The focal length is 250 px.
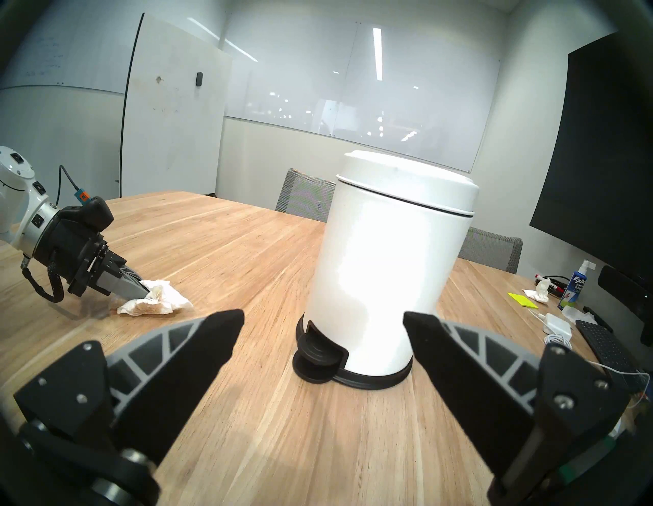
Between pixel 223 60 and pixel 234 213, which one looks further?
pixel 223 60

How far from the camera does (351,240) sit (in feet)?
0.857

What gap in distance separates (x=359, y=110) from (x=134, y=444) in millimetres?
2855

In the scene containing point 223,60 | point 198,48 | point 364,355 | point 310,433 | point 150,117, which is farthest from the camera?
point 223,60

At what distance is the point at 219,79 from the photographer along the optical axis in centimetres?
232.1

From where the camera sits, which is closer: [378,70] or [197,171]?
[378,70]

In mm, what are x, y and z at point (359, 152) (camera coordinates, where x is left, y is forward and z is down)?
(-38, 257, -100)

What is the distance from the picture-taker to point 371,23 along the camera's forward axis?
2182 millimetres

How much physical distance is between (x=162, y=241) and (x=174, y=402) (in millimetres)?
592

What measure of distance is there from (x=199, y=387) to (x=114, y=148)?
8.484 feet

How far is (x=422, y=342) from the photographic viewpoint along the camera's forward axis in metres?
0.094

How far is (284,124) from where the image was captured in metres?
2.663

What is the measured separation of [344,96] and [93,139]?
230.4cm

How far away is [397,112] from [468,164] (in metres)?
0.892

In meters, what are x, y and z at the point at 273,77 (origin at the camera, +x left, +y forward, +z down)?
(0.543, 2.535, -1.859)

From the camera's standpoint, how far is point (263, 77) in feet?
8.387

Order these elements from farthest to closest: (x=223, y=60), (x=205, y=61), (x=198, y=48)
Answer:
1. (x=223, y=60)
2. (x=205, y=61)
3. (x=198, y=48)

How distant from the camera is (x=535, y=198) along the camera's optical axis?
1.296 meters

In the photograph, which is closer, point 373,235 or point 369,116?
point 373,235

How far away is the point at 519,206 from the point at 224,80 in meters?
2.906

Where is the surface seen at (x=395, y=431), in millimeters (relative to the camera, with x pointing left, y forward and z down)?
(-80, 250, 204)

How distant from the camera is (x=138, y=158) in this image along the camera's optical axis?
178.0 cm

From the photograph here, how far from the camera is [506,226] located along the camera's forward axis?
61.48 inches
